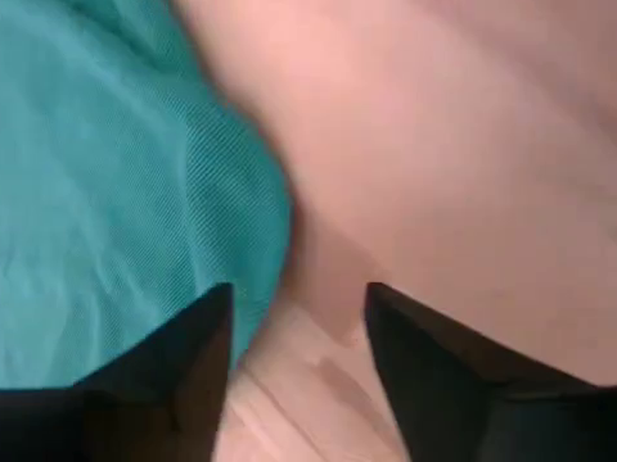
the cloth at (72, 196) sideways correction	Left by 11 cm
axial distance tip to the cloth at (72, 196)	10 cm
